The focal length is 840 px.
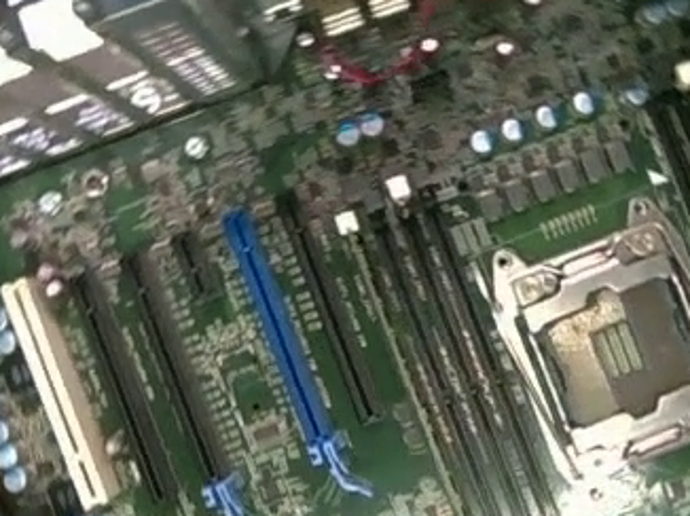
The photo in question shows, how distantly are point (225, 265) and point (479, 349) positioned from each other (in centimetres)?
10.1

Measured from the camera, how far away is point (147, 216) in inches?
12.79

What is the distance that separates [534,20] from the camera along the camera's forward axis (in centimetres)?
31.3

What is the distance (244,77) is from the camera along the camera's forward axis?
30.4 centimetres

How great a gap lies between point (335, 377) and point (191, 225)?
79 millimetres

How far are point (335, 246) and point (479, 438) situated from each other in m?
0.091

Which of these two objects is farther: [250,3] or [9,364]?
[9,364]

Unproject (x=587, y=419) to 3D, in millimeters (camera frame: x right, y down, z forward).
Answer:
(91, 61, 307)

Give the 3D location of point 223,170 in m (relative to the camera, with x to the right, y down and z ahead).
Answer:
(-0.045, -0.033, 0.322)

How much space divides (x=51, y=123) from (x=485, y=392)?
17.8 centimetres

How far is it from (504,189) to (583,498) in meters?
0.121

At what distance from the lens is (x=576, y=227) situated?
1.018 ft

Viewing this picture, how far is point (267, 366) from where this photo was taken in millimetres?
320

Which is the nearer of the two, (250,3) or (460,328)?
(250,3)

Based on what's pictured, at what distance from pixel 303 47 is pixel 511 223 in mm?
103

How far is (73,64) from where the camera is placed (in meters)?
0.241

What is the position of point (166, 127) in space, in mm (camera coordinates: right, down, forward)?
(-67, -50, 326)

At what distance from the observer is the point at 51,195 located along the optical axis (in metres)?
0.327

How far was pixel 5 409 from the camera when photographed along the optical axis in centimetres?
32.4

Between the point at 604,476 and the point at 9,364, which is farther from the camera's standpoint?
the point at 9,364

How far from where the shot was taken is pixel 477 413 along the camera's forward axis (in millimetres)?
308
